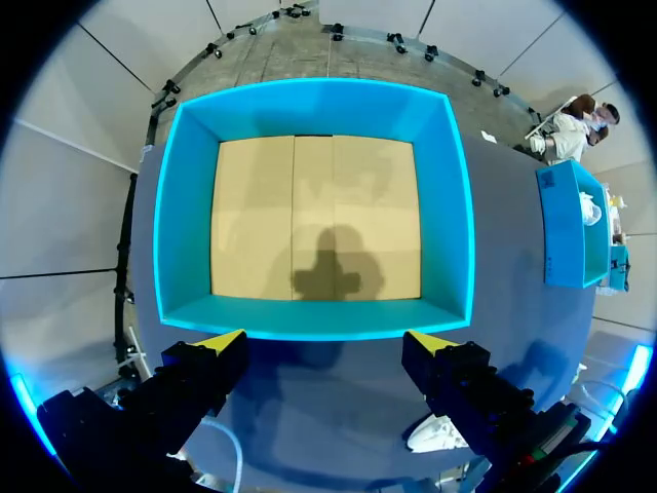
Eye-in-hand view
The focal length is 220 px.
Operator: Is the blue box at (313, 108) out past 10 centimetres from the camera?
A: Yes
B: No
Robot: A
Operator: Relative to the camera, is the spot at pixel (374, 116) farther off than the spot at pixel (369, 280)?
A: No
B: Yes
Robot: A
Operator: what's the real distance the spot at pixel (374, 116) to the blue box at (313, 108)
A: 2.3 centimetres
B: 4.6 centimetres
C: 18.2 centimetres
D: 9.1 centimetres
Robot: D
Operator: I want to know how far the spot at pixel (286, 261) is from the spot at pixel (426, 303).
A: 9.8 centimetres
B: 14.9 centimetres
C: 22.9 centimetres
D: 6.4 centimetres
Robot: C
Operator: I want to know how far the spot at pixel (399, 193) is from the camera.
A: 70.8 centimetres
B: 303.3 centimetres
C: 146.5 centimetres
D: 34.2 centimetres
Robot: D
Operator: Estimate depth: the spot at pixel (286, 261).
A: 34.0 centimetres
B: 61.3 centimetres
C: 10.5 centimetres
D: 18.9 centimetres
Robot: A
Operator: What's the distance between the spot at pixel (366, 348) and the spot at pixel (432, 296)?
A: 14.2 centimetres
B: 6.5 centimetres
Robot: A
